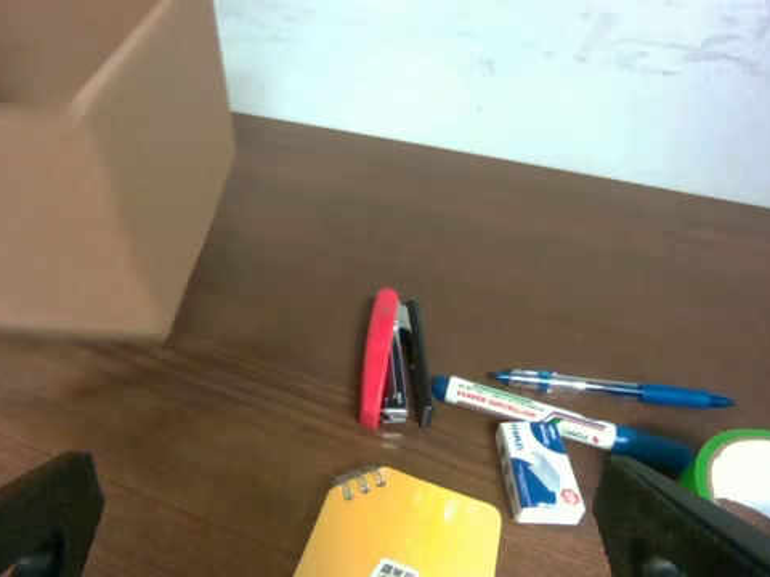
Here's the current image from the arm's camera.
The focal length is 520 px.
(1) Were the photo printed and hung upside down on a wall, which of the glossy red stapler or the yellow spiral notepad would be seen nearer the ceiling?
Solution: the yellow spiral notepad
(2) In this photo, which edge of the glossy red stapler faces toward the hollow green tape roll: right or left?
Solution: right
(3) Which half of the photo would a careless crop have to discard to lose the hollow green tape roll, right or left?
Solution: right
